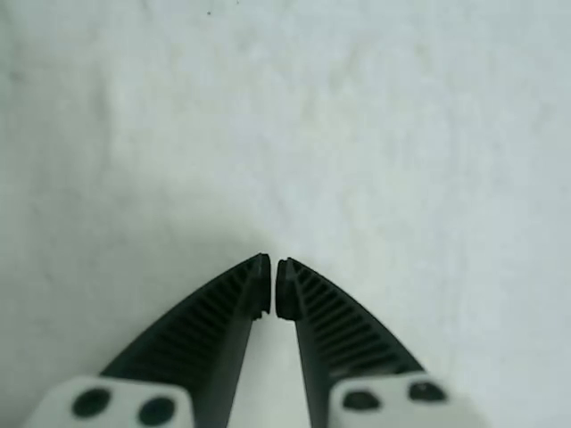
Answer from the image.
<question>How much is the distance from the surface at (x=498, y=66) to the surface at (x=434, y=201)?
Options: 6 centimetres | 4 centimetres</question>
<answer>6 centimetres</answer>
<question>How far back from the lens is the surface at (x=82, y=69)?
Options: 50 centimetres | 13 centimetres | 26 centimetres</question>
<answer>13 centimetres</answer>
<question>Depth to the surface at (x=341, y=106), please.
Options: 14 centimetres | 28 centimetres</question>
<answer>14 centimetres</answer>
<question>Could you estimate how far the surface at (x=156, y=78) is from the camera?
Options: 28 centimetres | 41 centimetres | 13 centimetres | 20 centimetres</question>
<answer>13 centimetres</answer>
<question>How far is the surface at (x=409, y=267) from where the picture was taken?
Options: 6 centimetres | 14 centimetres | 23 centimetres | 9 centimetres</question>
<answer>14 centimetres</answer>
